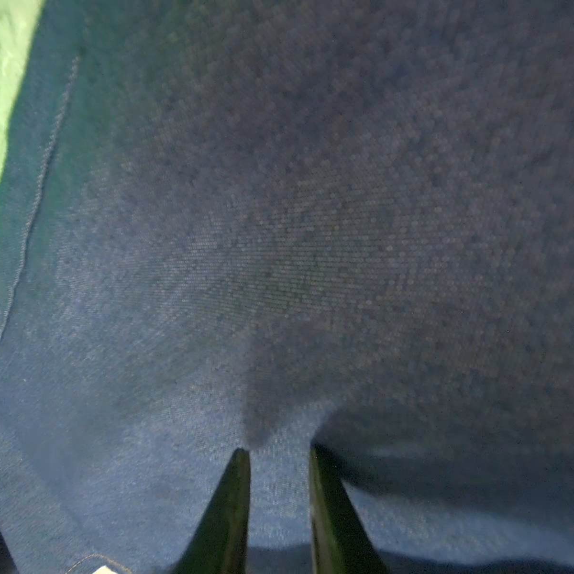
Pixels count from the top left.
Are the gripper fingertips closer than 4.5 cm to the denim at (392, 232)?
no

